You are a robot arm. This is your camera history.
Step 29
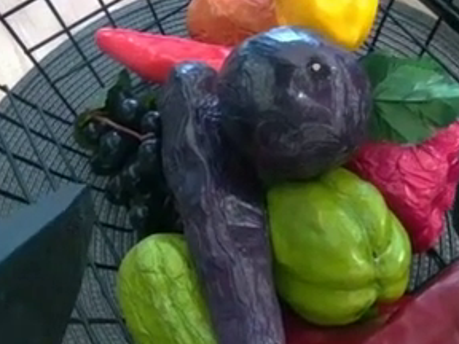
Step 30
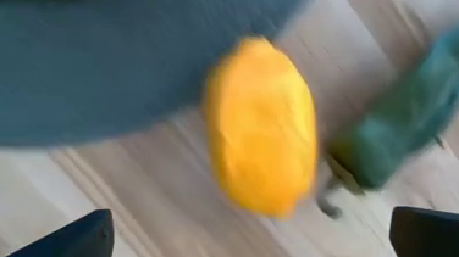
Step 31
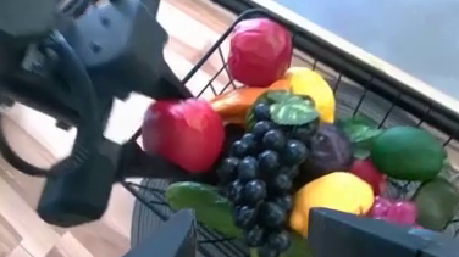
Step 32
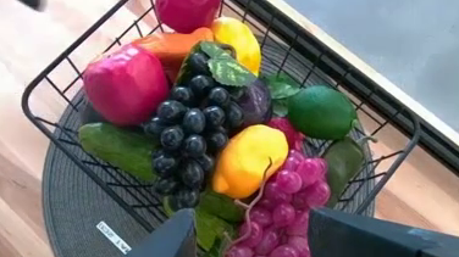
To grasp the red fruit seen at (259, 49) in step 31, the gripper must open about 2.3 inches.
